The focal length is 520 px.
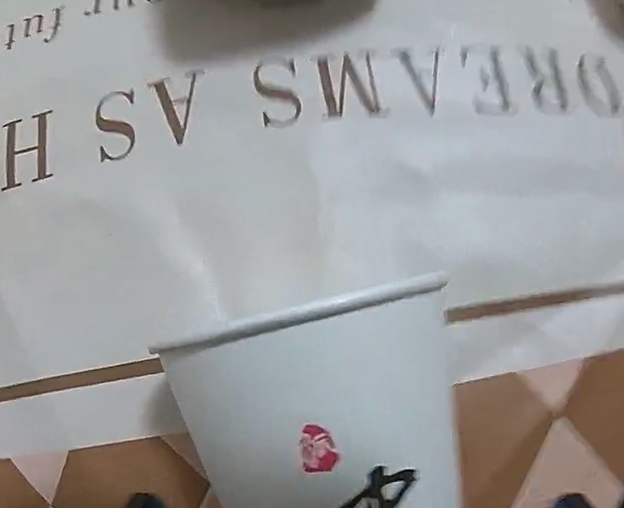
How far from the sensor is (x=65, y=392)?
0.151 metres

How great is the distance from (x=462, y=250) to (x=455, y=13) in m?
0.101

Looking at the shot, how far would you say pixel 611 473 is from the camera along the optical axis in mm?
152

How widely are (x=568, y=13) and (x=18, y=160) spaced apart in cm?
23.3

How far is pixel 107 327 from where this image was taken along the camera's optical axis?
0.514 feet

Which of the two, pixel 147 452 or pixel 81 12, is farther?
pixel 81 12

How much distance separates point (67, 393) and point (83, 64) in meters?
0.122

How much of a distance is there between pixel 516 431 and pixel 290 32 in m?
0.164

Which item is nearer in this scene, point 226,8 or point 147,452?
point 147,452

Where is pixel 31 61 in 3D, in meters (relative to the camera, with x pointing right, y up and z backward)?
(-0.114, 0.083, -0.178)

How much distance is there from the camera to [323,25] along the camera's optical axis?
0.185m

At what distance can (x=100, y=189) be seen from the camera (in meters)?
0.167

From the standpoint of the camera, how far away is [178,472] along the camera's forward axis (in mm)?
147

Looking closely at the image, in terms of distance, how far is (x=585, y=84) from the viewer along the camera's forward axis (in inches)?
7.32

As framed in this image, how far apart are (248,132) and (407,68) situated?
0.063 meters

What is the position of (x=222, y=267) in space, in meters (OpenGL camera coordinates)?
(-0.028, -0.004, -0.162)

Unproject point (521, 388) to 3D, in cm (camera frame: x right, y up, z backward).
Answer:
(7.0, -4.3, -15.8)

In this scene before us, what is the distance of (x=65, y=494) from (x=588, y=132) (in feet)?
0.766

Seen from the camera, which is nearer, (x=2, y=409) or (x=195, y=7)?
(x=2, y=409)

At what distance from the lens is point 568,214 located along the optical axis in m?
0.172

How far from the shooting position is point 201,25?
0.183 metres
